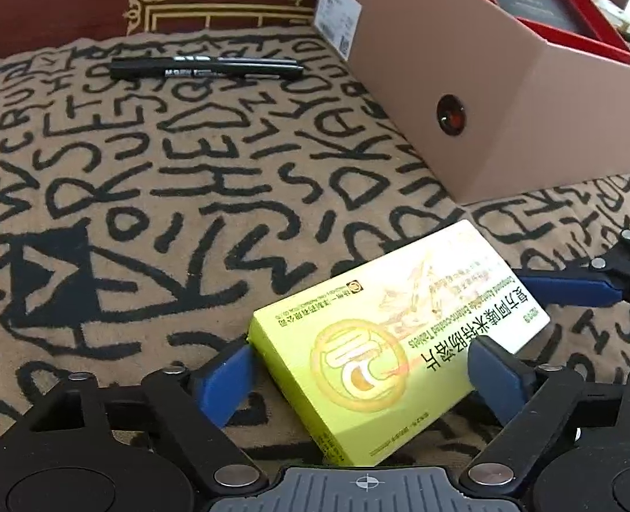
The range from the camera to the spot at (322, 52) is 35.7 cm.
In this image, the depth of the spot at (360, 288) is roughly 15.3 cm.
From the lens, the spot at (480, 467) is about 6.0 cm away.
